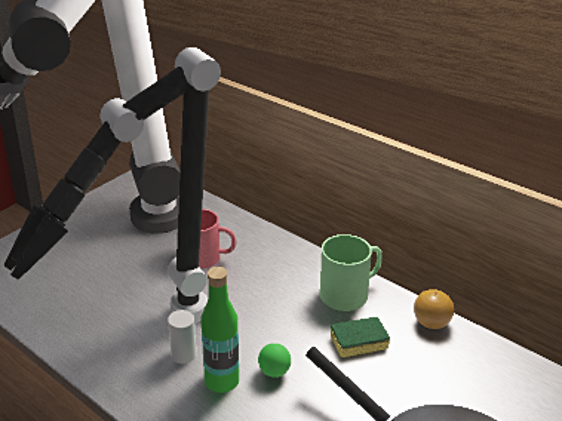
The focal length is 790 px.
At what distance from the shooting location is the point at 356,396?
4.160 ft

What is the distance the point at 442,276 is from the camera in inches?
68.37

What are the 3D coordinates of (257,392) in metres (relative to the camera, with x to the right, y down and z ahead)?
(-0.041, 0.302, 1.338)

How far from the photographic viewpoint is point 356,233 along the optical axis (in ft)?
6.061

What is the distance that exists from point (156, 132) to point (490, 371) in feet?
2.528

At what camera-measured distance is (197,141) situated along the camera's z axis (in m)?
1.282

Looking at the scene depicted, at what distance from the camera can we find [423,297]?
4.769ft

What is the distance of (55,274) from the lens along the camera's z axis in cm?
158.0

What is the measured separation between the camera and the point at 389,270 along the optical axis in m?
1.833

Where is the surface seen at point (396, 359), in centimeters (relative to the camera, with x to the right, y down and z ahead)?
(19.8, 25.7, 140.9)

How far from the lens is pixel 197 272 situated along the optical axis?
4.639 ft

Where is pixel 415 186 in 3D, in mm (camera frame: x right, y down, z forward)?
(279, -52, 1672)

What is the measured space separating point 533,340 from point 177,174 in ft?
2.612

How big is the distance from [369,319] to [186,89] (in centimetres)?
53.9

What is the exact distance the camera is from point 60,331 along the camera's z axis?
144.6 cm
